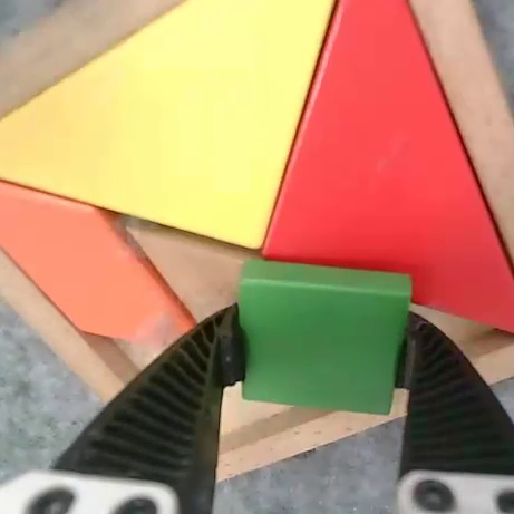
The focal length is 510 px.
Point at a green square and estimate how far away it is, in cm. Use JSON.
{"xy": [327, 313], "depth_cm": 11.0}
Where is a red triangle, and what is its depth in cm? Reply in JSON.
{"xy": [393, 170], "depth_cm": 10.7}
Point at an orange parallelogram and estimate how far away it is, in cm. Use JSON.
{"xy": [47, 258], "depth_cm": 12.1}
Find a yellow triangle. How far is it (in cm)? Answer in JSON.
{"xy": [180, 124], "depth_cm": 10.3}
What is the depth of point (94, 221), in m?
0.116
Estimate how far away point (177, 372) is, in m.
0.101
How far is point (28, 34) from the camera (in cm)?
9.8
